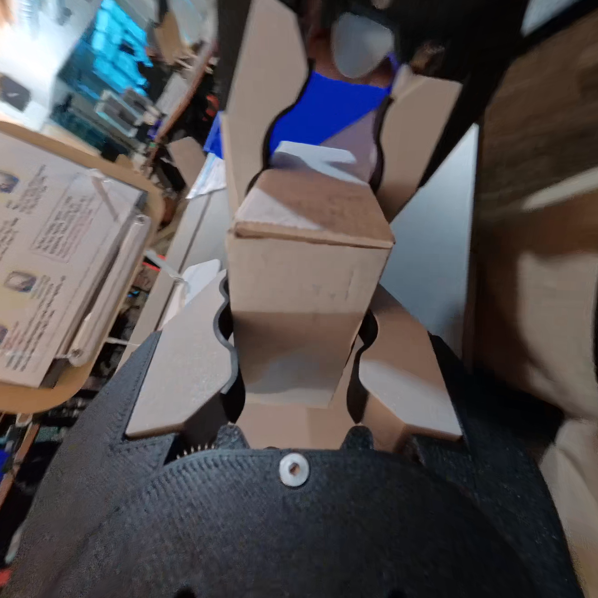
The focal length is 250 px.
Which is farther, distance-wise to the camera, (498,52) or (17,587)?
(498,52)

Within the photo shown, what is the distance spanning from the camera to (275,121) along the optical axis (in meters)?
0.11

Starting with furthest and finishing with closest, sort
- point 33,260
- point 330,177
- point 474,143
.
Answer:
point 33,260 → point 474,143 → point 330,177

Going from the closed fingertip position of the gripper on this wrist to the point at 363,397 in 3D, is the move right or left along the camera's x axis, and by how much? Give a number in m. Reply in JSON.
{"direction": "right", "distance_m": 0.018}

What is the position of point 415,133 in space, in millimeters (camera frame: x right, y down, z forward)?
(50, -71, 107)

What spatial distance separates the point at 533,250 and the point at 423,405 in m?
0.24

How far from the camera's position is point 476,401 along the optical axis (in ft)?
0.22

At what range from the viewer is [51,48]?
15.145 ft

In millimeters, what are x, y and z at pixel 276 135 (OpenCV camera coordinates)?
(-34, -244, 375)

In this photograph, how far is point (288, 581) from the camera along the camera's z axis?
0.124 ft

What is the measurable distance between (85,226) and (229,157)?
1.073 feet

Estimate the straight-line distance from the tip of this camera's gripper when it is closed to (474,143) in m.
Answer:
0.20

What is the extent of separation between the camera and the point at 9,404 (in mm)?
279

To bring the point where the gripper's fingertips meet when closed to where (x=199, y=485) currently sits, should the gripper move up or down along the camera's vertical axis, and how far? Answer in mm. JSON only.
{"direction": "down", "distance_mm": 50}

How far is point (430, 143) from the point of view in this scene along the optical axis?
0.358 feet

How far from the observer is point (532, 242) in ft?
0.73

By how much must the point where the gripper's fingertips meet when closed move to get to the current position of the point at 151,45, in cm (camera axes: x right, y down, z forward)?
(-153.2, -262.0, 245.3)

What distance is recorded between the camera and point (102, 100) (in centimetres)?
229.4

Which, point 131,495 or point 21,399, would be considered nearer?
point 131,495

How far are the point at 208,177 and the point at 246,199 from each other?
0.76m

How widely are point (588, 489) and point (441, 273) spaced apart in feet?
0.54

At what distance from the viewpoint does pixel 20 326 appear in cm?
28.8

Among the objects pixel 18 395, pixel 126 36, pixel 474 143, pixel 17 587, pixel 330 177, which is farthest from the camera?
pixel 126 36

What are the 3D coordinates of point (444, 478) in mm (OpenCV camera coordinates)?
(30, 38, 52)

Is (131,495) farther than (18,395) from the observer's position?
No

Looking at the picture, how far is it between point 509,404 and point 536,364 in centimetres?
5.5

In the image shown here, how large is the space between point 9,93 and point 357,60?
8.43 m
